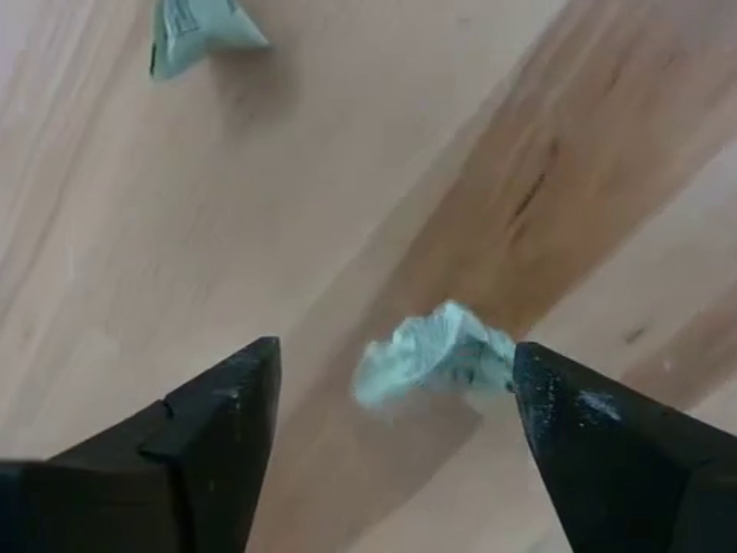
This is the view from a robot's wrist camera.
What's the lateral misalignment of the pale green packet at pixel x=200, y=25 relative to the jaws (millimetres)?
left: 42 mm

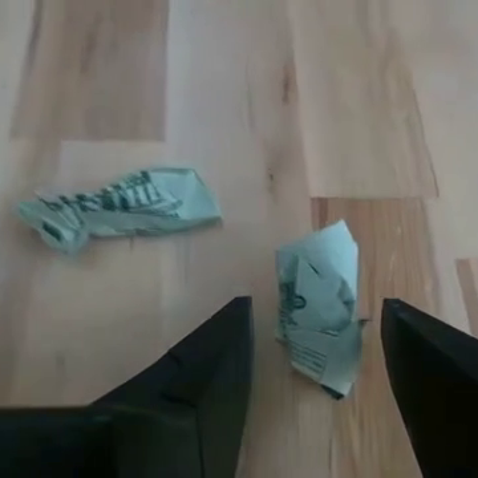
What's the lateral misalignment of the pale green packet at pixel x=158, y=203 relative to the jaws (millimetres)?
left: 44 mm

